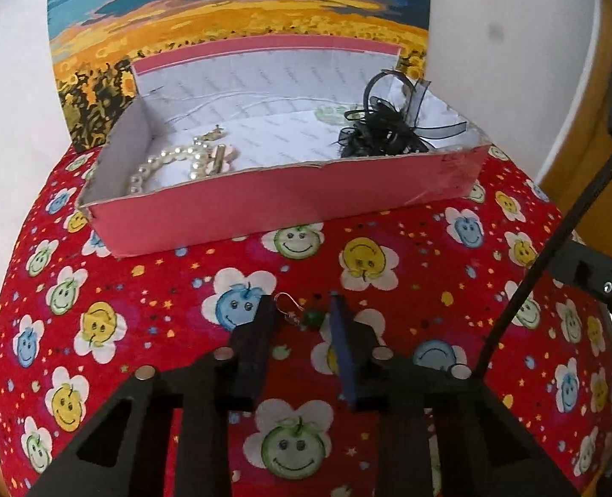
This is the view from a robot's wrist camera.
Q: How far back from the lens is pixel x=480, y=345? (Unit: centimeters) Return JSON.
A: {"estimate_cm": 11.4}
Q: How far back from the lens is pixel x=337, y=191? (Unit: centimeters) Return JSON.
A: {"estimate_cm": 14.1}
Q: How far back from the lens is pixel x=412, y=188? (Unit: centimeters) Return JSON.
A: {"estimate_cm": 15.8}
